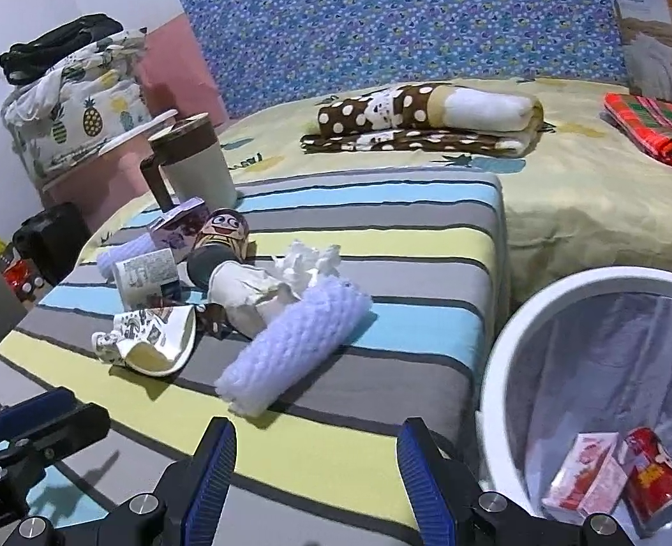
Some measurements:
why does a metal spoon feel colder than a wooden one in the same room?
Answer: metal conducts heat away from your hand faster than wood does.
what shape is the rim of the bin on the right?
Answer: the rim is round.
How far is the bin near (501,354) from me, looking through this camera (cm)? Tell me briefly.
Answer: Around 20.3 centimetres.
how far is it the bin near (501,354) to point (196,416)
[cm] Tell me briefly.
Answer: ~18.9 centimetres
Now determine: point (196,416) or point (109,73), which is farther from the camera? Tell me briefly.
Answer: The farther one is point (109,73).
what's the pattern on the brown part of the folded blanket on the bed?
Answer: white polka dots
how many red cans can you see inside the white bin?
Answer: just one
